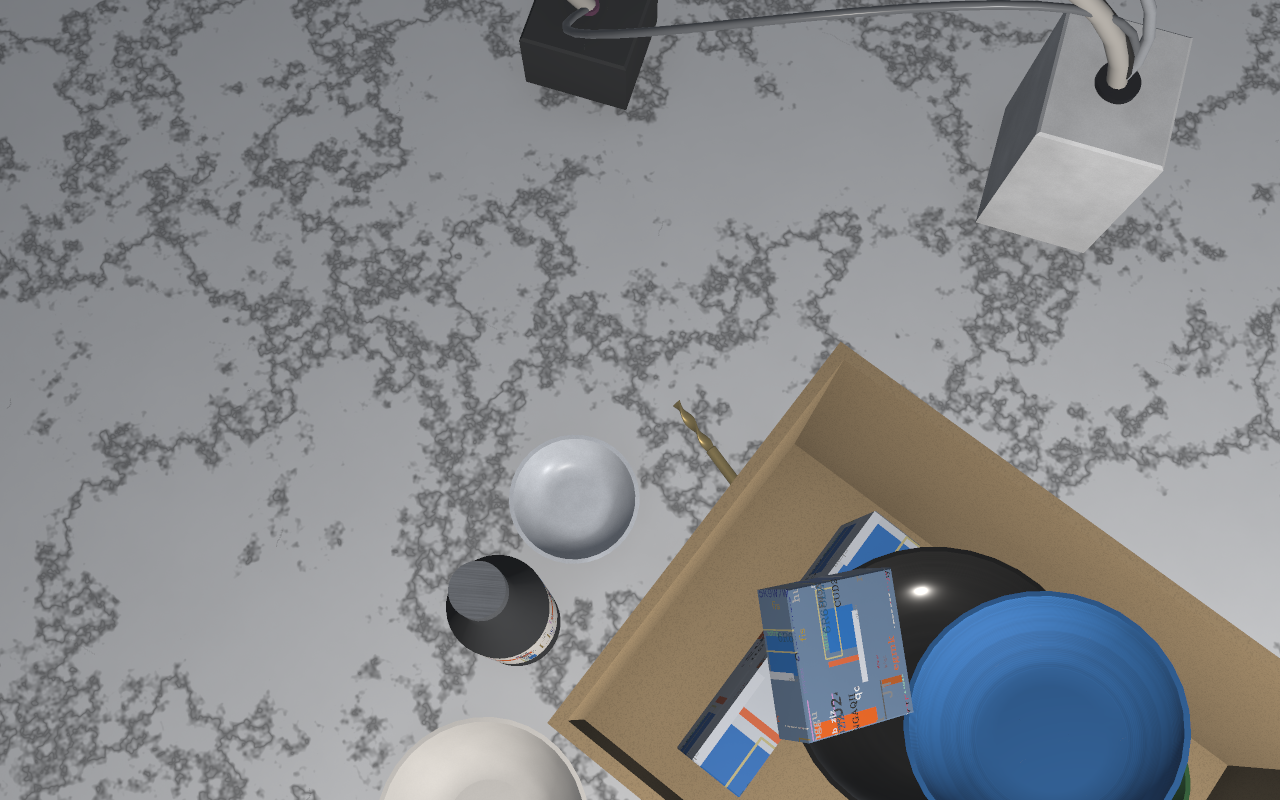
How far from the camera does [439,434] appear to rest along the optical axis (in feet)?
2.930

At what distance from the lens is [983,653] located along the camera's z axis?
2.299 ft

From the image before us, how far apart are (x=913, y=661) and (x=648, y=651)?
18.9 cm

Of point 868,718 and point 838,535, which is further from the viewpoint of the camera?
point 838,535

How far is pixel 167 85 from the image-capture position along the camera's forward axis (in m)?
0.962

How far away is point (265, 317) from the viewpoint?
0.915 metres

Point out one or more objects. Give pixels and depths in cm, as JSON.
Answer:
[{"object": "box", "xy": [834, 653], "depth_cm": 65.2}]

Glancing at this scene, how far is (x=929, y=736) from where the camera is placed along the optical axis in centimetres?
68.3

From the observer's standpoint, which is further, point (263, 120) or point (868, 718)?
point (263, 120)

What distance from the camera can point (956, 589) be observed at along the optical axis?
760 millimetres

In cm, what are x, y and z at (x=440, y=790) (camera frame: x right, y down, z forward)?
(-13.4, 26.3, 82.5)

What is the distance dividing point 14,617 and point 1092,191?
805mm

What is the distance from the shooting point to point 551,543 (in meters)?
0.862

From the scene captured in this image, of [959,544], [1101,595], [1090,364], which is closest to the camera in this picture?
[1101,595]

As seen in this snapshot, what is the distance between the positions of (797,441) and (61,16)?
2.206ft

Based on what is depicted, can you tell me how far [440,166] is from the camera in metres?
0.946

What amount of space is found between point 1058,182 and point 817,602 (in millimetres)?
374

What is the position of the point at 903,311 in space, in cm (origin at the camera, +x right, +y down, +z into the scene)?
(19.8, -6.6, 91.8)
